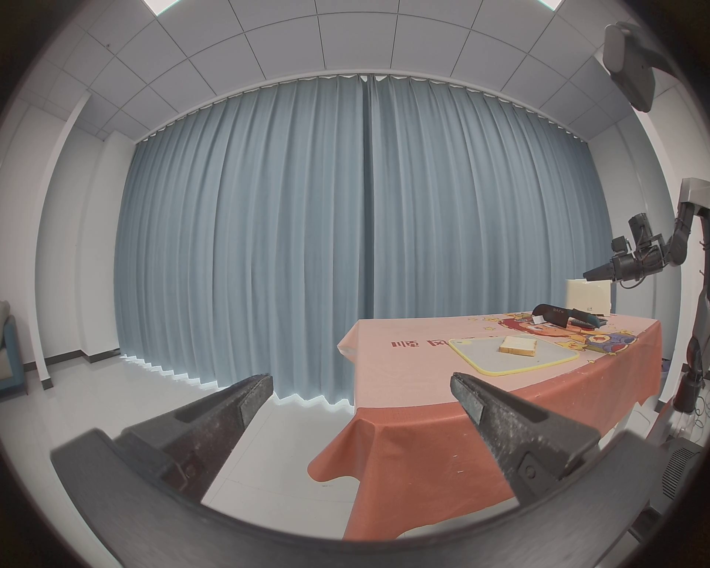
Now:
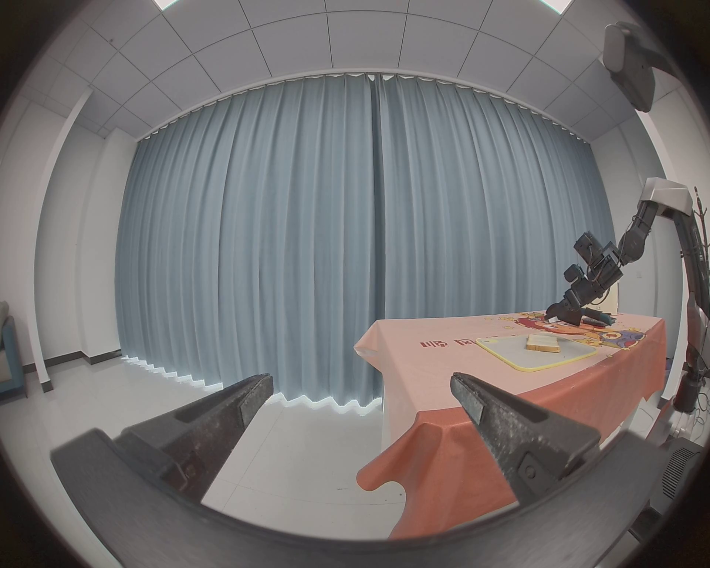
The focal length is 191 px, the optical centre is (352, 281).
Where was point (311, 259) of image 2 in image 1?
[302, 260]
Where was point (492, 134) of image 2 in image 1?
[485, 133]
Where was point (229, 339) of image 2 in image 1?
[223, 337]
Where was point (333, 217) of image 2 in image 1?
[323, 218]
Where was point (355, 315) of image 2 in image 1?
[345, 315]
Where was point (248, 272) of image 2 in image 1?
[241, 272]
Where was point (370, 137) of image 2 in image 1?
[361, 138]
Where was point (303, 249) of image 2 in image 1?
[294, 250]
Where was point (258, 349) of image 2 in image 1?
[251, 347]
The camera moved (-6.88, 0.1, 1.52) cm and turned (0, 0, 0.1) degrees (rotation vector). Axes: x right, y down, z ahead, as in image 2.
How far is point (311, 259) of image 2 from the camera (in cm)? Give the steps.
In image 1: (302, 260)
Lens distortion: small
With the camera's turn undone = (302, 260) rotated by (0, 0, -0.1) degrees = (302, 260)
Shift in x = 302 − 311 = -9 px, too small to triangulate
Depth ≈ 125.3 cm
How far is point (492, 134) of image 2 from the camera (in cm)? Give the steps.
In image 1: (485, 133)
Lens distortion: too large to triangulate
Depth ≈ 116.7 cm
